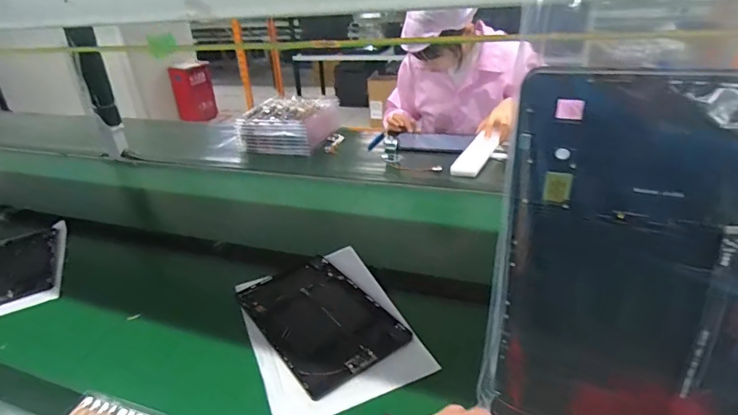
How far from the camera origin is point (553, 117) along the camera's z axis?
188mm

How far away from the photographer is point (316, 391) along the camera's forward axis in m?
0.522

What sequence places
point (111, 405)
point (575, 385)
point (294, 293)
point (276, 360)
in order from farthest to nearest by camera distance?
point (294, 293) > point (276, 360) > point (111, 405) > point (575, 385)

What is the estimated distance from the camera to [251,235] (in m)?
1.016

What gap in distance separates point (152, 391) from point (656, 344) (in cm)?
80.7

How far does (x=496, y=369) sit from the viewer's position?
11.09 inches

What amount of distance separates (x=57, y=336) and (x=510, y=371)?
702mm

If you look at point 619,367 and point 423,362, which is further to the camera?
point 423,362

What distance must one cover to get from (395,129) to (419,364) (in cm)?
82.7

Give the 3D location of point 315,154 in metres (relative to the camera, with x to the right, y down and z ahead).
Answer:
(-0.151, -0.147, 1.228)

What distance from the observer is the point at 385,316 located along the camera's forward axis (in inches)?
24.13

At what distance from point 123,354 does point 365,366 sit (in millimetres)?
464

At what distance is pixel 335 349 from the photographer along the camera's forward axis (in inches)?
22.61

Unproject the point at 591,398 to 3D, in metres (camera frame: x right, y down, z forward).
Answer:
(0.128, 0.111, 0.264)

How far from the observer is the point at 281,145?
3.918ft

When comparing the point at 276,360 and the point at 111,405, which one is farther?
the point at 276,360

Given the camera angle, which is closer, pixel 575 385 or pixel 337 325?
pixel 575 385

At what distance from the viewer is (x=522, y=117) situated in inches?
7.49

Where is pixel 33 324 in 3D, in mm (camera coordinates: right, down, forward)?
(-517, 180, 656)

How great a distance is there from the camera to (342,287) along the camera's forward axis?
0.672m

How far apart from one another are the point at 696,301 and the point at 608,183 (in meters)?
0.064

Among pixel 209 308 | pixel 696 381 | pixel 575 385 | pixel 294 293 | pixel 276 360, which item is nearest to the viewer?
pixel 696 381

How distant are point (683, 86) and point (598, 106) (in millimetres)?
26
